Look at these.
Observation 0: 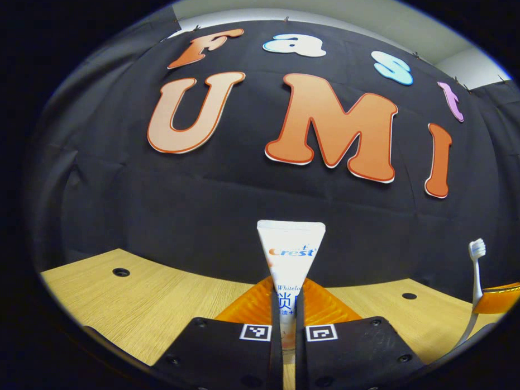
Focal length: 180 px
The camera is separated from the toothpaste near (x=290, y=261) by 10.8 centimetres.
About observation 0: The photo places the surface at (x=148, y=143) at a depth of 45.8 centimetres.
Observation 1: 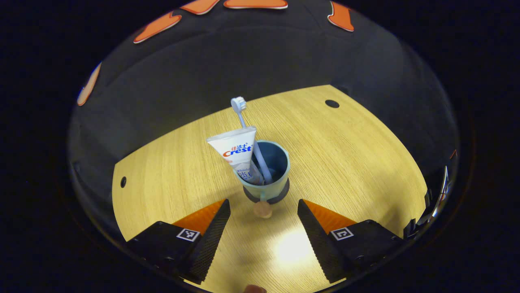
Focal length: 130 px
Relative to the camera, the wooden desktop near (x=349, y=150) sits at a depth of 27.7 centimetres.
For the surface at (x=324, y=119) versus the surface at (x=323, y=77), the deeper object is the surface at (x=323, y=77).
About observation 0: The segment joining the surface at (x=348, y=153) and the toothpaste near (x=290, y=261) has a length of 42.3 centimetres.
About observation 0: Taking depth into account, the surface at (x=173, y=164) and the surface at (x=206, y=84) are 29.6 centimetres apart.
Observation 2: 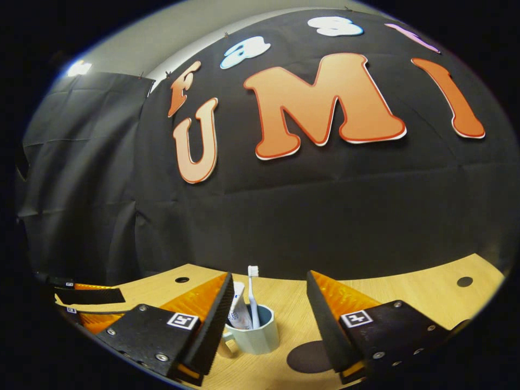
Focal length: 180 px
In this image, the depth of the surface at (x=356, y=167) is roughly 31.3 centimetres.
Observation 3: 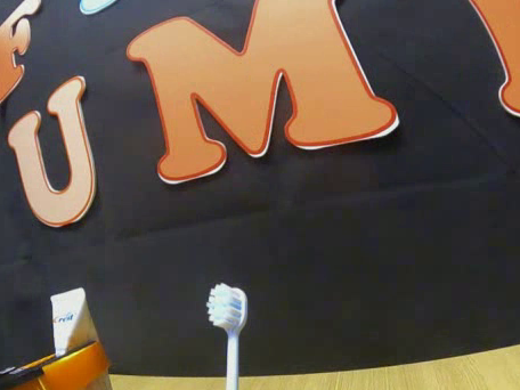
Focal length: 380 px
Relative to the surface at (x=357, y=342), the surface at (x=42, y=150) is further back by 16.9 centimetres.
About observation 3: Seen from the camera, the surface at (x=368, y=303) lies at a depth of 48.3 centimetres.
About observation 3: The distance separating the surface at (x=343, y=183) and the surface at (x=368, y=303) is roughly 19.4 centimetres.
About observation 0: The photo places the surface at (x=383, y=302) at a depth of 34.5 centimetres.
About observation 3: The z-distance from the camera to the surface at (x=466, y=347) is 44.2 centimetres.
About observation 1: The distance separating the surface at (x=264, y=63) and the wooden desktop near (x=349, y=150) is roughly 36.5 centimetres.
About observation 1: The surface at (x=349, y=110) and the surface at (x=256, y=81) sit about 34.3 centimetres from each other.
